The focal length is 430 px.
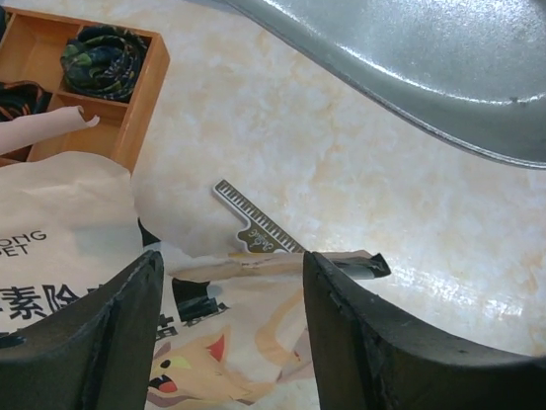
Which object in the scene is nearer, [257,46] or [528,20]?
[528,20]

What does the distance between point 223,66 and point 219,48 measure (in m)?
0.024

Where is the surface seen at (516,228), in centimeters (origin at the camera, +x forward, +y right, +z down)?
(43.3, 23.4, 2.3)

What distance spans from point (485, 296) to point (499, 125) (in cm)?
34.3

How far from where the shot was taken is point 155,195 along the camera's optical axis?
1.455ft

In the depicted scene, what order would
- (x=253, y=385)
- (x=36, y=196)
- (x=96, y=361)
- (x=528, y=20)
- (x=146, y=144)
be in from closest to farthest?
(x=96, y=361), (x=528, y=20), (x=36, y=196), (x=253, y=385), (x=146, y=144)

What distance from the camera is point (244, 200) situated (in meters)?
0.437

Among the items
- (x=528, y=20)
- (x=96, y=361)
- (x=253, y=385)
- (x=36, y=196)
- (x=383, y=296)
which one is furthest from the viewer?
(x=383, y=296)

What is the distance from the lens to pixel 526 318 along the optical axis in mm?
411

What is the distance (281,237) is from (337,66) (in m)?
0.314

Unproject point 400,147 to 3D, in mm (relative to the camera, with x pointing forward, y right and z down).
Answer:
(455, 130, -59)

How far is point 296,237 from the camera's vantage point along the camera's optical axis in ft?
1.414

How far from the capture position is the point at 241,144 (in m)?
0.458

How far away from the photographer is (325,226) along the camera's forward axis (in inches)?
17.09

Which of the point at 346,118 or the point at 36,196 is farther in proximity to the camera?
the point at 346,118

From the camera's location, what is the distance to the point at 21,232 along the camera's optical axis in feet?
0.625

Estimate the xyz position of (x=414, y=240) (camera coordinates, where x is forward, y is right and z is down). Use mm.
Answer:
(430, 136, 35)

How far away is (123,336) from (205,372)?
207mm

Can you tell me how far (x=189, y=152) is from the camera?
45.6cm

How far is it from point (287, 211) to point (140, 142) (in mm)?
176

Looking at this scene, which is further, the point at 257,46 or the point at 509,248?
the point at 257,46

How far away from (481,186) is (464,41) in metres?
0.346

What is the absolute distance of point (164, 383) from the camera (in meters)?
0.293
